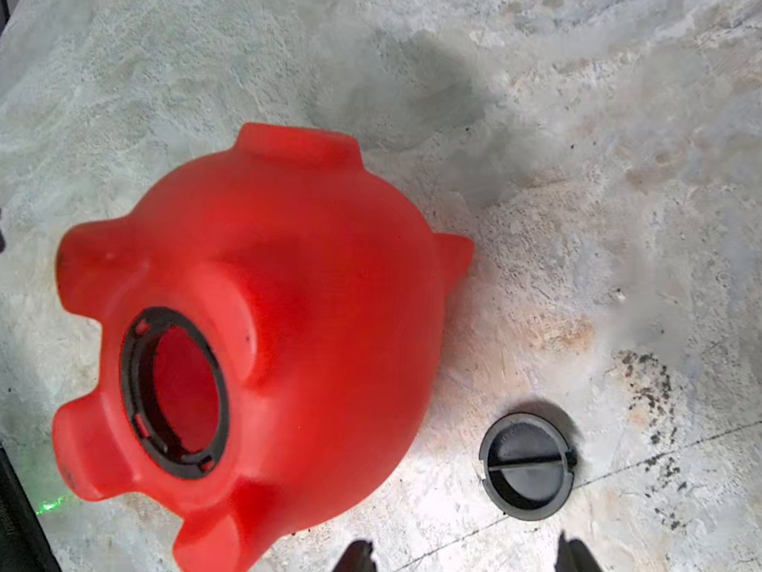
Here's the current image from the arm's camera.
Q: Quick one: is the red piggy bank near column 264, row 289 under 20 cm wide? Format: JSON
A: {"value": true}
